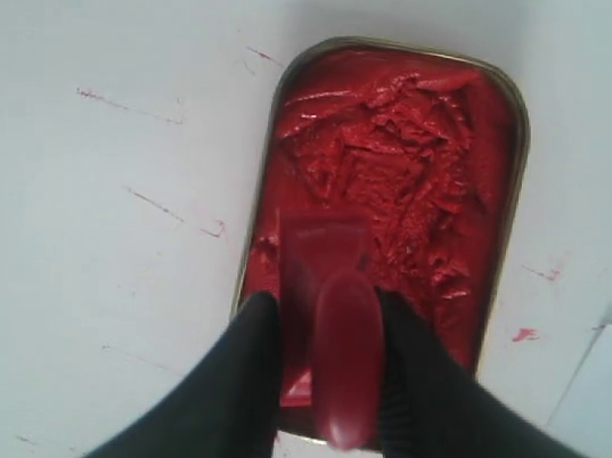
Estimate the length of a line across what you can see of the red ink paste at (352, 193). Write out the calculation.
True span ≈ 8.2 cm
Opposite edges: (265, 177), (500, 222)
Span in pixels = √((500 - 265)² + (222 - 177)²) = 239 px
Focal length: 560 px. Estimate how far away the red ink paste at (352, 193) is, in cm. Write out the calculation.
Distance from the camera = focal length × true span / span in pixels = 560 × 8.2 / 239 = 19.2 cm
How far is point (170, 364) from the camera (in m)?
0.21
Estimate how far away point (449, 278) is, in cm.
19.4
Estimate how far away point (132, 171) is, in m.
0.21
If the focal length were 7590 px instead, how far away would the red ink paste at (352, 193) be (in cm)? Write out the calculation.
Distance from the camera = focal length × true span / span in pixels = 7590 × 8.2 / 239 = 260.4 cm
